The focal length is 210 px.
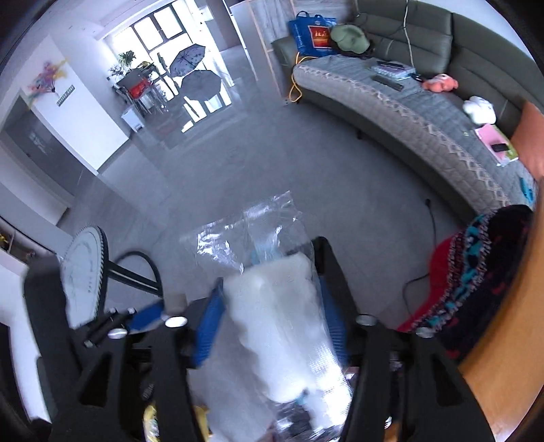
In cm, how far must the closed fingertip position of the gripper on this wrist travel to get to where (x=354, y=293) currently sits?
79.2

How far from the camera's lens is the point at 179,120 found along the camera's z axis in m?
2.112

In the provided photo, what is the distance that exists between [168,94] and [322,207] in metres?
3.637

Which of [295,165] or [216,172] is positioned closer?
[295,165]

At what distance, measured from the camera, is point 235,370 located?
0.772m

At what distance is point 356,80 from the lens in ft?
2.573

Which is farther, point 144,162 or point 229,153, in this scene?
point 144,162

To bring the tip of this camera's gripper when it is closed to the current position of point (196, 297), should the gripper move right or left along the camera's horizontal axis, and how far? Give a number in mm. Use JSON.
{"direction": "left", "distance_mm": 394}

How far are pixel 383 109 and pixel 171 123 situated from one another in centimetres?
240.0

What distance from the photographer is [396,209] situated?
908 mm

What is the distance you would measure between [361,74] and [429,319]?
3.704 feet

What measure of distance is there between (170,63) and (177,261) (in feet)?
12.855

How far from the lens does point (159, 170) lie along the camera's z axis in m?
1.664

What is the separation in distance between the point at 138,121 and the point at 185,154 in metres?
1.628

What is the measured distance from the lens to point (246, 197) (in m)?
1.190

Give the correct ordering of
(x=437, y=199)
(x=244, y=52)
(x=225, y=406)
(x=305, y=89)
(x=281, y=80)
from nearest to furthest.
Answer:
(x=225, y=406) → (x=437, y=199) → (x=305, y=89) → (x=281, y=80) → (x=244, y=52)

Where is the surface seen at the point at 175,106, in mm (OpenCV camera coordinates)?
(-1432, -1816, 2458)

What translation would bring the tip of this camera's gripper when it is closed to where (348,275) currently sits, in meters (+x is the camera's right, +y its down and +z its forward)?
(0.328, 0.161, 0.716)

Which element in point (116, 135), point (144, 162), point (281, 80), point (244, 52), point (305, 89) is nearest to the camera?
point (305, 89)

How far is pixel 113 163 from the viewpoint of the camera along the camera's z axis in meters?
2.292

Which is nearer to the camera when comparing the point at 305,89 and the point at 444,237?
the point at 444,237

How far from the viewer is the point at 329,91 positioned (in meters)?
0.953

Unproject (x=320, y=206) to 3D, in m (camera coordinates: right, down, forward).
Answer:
(0.244, -0.116, 1.034)

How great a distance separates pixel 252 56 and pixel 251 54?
0.024 m

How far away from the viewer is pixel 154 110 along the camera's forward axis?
271.3 centimetres

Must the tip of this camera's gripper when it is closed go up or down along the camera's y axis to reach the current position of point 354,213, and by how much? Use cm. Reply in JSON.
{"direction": "up", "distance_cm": 11.8}

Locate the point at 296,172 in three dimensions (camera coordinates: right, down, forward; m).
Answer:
(0.144, -0.329, 1.173)
